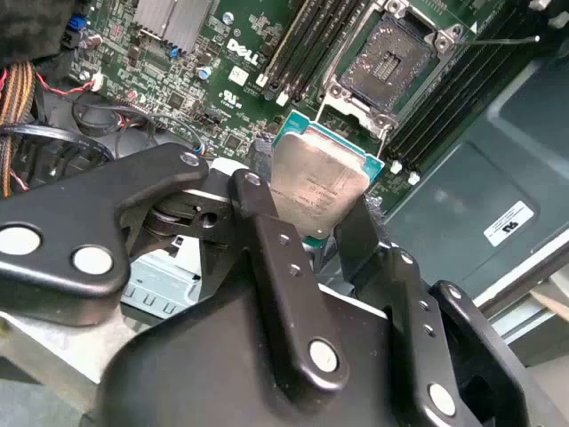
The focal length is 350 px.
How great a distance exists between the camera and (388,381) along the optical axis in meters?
0.073

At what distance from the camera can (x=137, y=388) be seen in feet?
0.164

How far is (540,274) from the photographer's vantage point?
216 millimetres

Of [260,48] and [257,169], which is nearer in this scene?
[257,169]

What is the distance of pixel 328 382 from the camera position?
5.7 centimetres

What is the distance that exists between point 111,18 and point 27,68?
8.0 centimetres

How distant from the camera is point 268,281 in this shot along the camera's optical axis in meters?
0.073

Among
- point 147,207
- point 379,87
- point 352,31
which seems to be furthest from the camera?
point 379,87

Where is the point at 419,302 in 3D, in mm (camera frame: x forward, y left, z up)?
(93, -36, -24)

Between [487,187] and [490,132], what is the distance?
0.058 meters

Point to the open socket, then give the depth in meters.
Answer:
[387, 53], 0.287 meters

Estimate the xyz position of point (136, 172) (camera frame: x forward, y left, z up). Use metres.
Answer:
(0.087, 0.036, 0.010)

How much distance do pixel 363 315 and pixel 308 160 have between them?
6.9cm

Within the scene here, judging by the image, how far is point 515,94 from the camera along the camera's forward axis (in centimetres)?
30.2

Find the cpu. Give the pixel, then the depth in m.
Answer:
[322,183], 0.143 m

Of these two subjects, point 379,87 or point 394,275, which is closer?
point 394,275

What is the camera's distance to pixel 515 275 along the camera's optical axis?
21.5 centimetres

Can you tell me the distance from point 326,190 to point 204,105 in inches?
8.37

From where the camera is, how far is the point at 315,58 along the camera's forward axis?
0.951 feet
